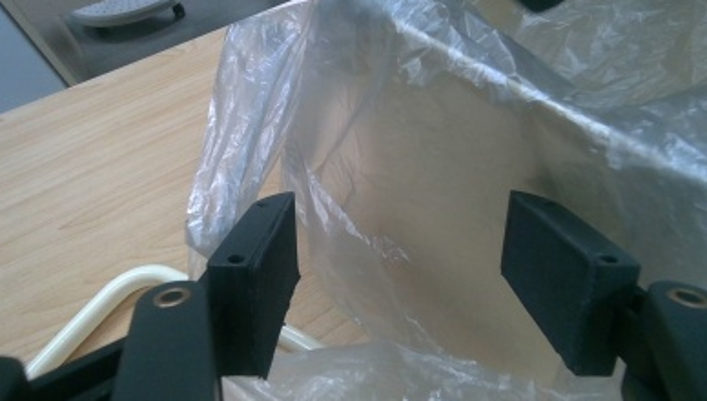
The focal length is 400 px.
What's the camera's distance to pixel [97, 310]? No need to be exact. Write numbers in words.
Eight inches

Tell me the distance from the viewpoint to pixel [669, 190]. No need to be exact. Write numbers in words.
Three inches

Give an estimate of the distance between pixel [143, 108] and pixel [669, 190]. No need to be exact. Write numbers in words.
Fifteen inches

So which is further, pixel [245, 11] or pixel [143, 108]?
Pixel [245, 11]

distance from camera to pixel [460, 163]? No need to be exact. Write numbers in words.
Four inches

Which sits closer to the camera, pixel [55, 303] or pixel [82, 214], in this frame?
Pixel [55, 303]

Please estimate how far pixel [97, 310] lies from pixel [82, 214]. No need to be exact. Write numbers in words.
Four inches

